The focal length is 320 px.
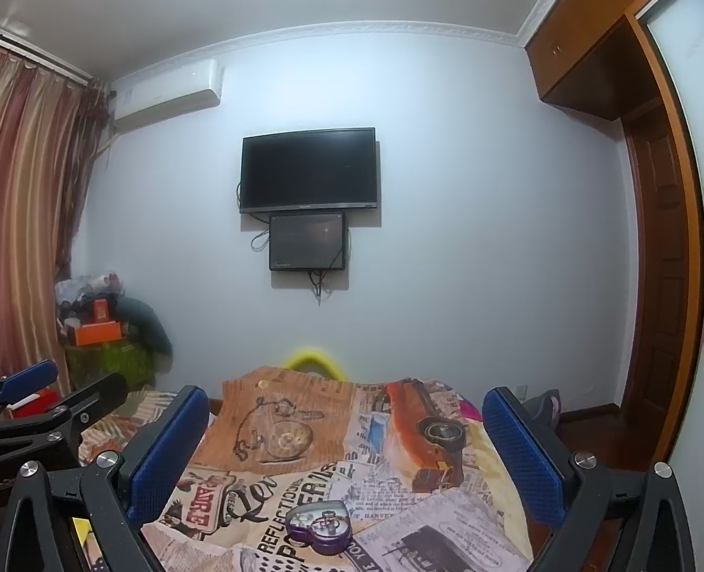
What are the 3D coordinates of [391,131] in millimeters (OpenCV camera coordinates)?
(221, -842, 1625)

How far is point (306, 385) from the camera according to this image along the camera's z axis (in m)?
1.013

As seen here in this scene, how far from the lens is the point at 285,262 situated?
5.316 ft

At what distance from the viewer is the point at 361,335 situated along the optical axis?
1700 millimetres

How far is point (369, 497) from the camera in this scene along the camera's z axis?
0.478 metres

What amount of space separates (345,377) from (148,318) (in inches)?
46.17

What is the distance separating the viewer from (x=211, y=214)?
5.611 ft

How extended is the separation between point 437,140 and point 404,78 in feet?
1.451

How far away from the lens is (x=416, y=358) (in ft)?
5.545

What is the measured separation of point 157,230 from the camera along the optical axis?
173.3 centimetres

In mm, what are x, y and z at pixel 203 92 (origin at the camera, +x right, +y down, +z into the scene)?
(-875, -1178, 1554)

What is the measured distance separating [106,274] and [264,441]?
154.1 centimetres

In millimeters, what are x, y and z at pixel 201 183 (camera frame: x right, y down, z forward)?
(-882, -612, 1705)

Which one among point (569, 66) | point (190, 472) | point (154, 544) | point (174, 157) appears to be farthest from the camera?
point (174, 157)

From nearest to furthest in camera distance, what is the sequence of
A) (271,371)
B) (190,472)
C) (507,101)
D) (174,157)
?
(190,472) → (271,371) → (507,101) → (174,157)

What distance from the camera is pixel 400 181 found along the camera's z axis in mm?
1638

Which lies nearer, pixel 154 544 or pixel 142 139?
pixel 154 544

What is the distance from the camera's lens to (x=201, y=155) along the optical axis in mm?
1697

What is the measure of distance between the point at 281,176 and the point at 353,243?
0.517 metres

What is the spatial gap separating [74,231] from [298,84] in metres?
1.827

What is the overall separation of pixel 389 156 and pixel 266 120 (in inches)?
29.20

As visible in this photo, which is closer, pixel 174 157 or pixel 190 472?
pixel 190 472

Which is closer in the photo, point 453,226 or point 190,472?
point 190,472
